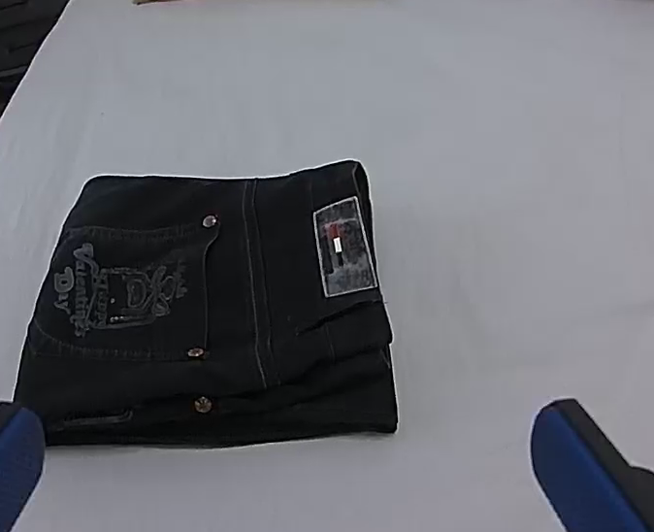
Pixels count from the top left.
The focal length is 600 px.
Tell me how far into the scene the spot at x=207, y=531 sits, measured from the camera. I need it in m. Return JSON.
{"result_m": 0.335}
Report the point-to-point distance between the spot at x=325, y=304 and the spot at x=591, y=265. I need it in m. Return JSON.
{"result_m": 0.244}
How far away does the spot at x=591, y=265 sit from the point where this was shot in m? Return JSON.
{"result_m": 0.475}
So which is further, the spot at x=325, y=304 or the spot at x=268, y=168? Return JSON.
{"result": "spot at x=268, y=168"}
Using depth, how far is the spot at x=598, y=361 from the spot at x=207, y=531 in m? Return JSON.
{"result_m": 0.294}
